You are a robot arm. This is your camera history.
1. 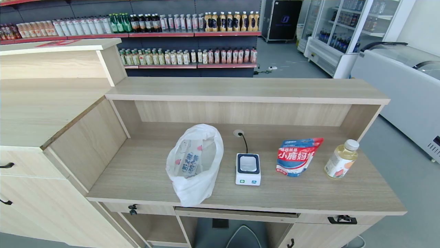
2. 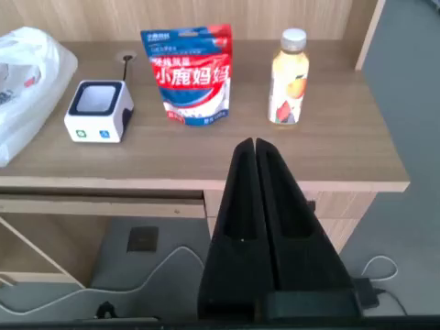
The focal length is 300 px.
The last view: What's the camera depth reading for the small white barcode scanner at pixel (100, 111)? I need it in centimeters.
Close to 55.4 centimetres.
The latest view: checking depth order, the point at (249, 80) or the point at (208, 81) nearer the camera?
the point at (208, 81)
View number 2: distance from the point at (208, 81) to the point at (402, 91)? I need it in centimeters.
approx 159.9 centimetres
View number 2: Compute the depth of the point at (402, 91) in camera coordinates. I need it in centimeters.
That's 169.5 centimetres.
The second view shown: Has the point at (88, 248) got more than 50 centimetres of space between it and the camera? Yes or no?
yes
